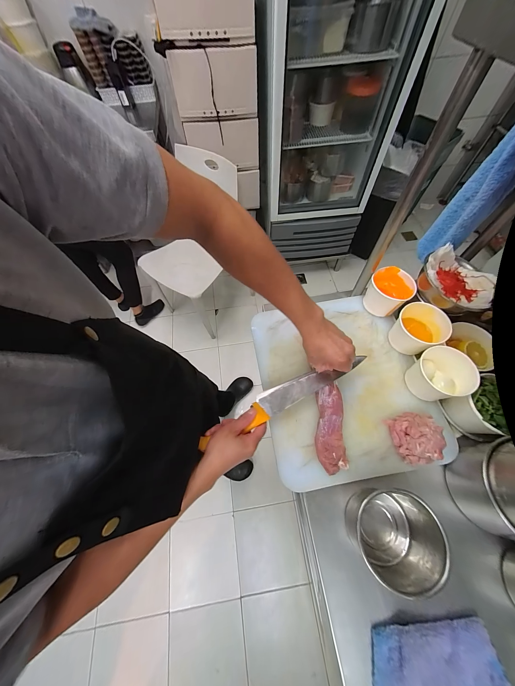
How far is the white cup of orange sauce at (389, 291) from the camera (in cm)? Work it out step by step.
Edge pixels: (365, 292), (416, 292)
Actual size ~ 12.3 cm
Apparent size = 416 - 365 = 51 px
Focal length ~ 230 px
Distance = focal length * actual size / apparent size = 230 * 12.3 / 51 = 55.5 cm
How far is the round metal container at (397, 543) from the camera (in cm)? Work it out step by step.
Edge pixels: (366, 488), (431, 596)
Actual size ~ 20.2 cm
Apparent size = sqrt((431 - 366)**2 + (596 - 488)**2) = 126 px
Distance = focal length * actual size / apparent size = 230 * 20.2 / 126 = 36.9 cm
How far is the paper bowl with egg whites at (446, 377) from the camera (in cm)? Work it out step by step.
Edge pixels: (404, 375), (479, 375)
Actual size ~ 14.9 cm
Apparent size = 479 - 404 = 75 px
Distance = focal length * actual size / apparent size = 230 * 14.9 / 75 = 45.7 cm
